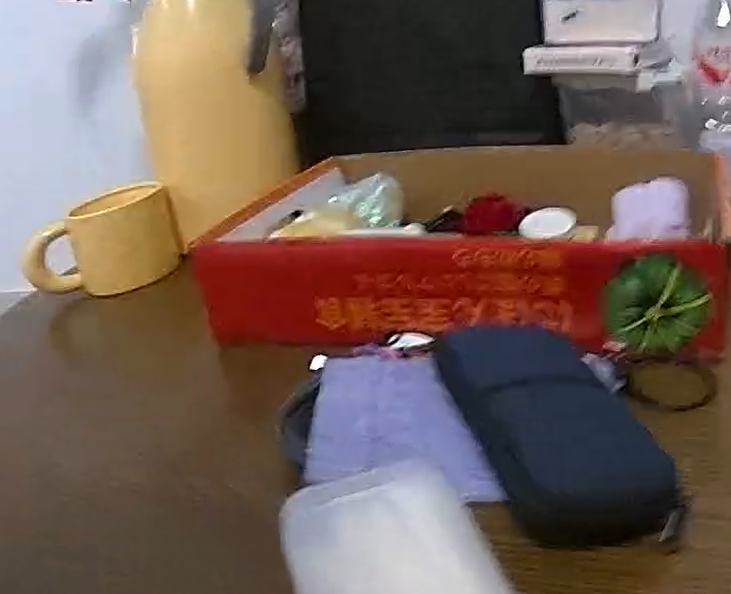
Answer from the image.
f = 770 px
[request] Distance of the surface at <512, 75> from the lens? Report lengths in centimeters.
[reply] 68.8 cm
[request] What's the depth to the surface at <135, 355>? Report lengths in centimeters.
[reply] 52.4 cm
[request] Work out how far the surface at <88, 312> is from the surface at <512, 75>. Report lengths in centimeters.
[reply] 42.9 cm
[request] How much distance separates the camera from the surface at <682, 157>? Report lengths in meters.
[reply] 0.547 m
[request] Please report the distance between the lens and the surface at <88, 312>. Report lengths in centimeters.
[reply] 63.4 cm
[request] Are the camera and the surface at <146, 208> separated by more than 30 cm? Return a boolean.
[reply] True
